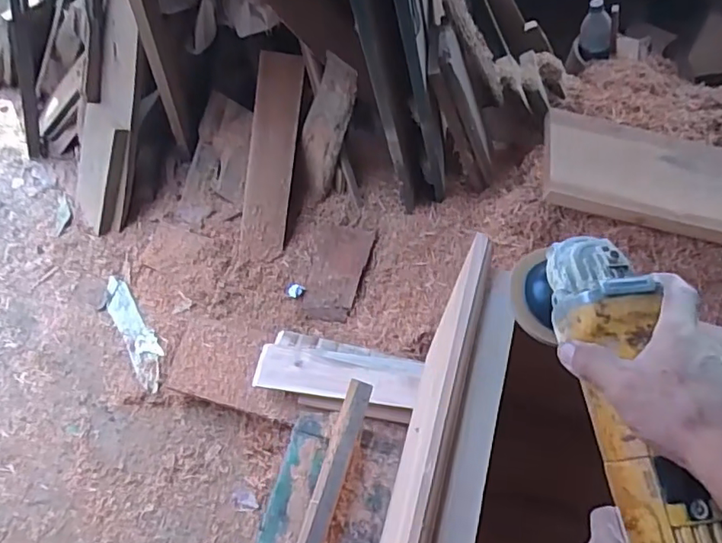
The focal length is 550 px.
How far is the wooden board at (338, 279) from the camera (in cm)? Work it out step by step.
Opposite edges: (349, 227), (325, 320)
Physical span ≈ 24.4 cm
Apparent span = √((349 − 325)² + (320 − 227)²) = 96 px
Depth = focal length × physical span / apparent span = 550 × 24.4 / 96 = 139.8 cm
